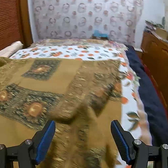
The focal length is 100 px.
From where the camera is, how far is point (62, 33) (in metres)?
2.102

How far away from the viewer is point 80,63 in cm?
32.6

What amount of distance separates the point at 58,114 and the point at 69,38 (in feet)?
7.517

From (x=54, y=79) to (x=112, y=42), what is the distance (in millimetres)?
1387

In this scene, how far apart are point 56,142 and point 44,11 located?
2501 millimetres

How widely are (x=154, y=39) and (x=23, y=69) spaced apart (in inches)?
76.73

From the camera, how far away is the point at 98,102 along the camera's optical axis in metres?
0.189

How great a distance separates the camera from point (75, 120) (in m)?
0.164

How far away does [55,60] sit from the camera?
13.52 inches

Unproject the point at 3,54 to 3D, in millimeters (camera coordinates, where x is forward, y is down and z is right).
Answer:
(435, -184, -446)

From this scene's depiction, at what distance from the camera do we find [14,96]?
0.205 metres

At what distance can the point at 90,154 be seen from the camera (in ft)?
0.390

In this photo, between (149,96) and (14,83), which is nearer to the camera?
(14,83)

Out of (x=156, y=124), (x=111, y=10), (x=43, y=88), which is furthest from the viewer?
(x=111, y=10)

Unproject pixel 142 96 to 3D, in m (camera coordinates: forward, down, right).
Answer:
(0.591, 0.074, 0.377)

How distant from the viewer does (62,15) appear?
1835mm

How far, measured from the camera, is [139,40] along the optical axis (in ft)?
6.432

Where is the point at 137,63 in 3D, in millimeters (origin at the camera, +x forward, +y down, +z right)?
(963, -223, 546)

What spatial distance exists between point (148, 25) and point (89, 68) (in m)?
2.167

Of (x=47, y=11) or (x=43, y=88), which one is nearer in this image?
(x=43, y=88)

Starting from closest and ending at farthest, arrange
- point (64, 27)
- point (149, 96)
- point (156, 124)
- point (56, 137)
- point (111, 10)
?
point (56, 137), point (156, 124), point (149, 96), point (111, 10), point (64, 27)

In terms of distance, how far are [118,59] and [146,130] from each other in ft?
1.238

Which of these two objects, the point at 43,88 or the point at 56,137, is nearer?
the point at 56,137
